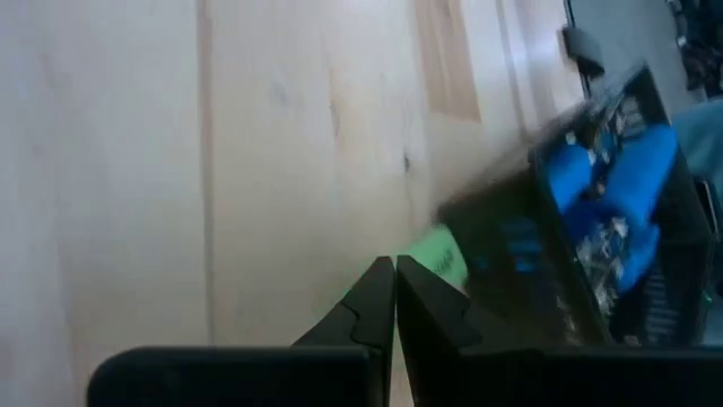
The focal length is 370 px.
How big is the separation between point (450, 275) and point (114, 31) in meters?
0.127

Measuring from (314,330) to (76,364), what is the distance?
2.22 inches

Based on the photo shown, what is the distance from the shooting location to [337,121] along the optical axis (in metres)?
0.135

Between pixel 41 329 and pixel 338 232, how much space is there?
7.8cm

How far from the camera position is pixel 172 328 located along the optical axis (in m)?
0.088

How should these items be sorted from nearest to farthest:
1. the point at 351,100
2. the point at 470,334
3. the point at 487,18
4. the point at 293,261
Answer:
the point at 470,334, the point at 293,261, the point at 351,100, the point at 487,18

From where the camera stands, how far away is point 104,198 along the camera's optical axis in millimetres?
86

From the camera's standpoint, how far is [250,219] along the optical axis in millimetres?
107

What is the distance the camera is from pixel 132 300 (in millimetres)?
84

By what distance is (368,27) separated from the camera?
0.504 feet

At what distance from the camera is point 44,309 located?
7.6cm

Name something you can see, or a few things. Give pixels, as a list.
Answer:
- light-green stick [435,254]

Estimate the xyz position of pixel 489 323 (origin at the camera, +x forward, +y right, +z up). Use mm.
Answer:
(66, 23, -21)

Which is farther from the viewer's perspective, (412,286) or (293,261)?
(293,261)

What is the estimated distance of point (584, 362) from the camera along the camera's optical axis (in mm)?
35

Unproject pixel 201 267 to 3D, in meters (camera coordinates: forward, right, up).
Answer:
(0.094, -0.042, -0.016)

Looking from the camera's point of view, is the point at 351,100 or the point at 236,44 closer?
the point at 236,44
